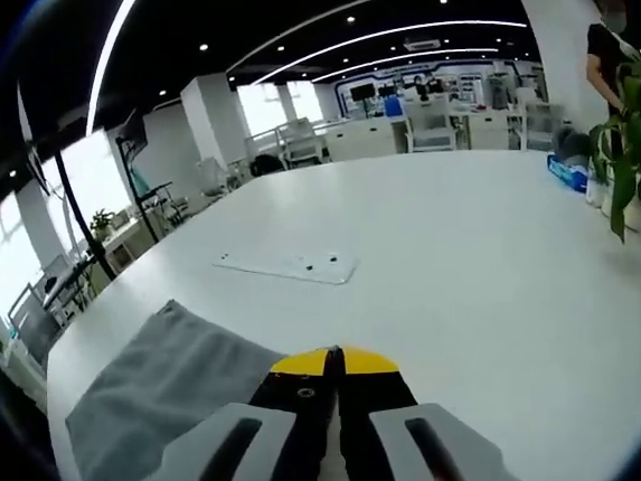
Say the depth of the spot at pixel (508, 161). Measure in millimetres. 451
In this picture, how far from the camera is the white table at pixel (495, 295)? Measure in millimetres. 180
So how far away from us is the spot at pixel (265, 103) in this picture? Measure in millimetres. 5313
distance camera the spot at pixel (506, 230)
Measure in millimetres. 249
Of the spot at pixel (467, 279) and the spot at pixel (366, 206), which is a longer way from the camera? spot at pixel (366, 206)
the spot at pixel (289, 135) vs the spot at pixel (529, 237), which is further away spot at pixel (289, 135)
